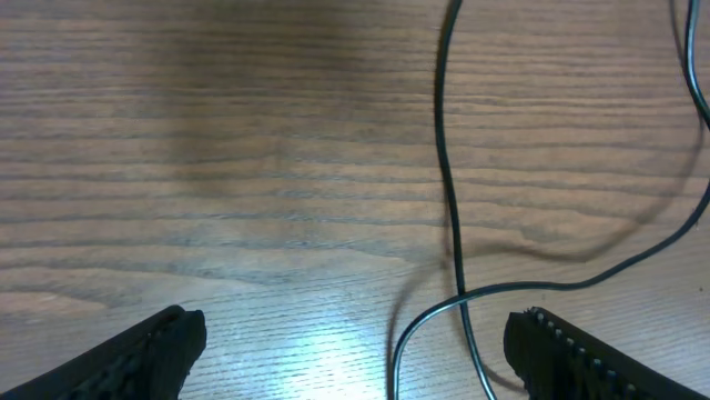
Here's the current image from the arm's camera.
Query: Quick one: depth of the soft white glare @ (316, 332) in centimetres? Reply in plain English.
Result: From the viewpoint of this photo, the soft white glare @ (316, 332) is 20.5 centimetres away.
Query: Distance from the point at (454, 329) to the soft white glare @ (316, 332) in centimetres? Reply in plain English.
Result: From the soft white glare @ (316, 332) to the point at (454, 329) it is 8.6 centimetres.
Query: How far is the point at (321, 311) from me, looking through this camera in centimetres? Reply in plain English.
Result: The camera's distance to the point at (321, 311) comes out to 20.5 centimetres.
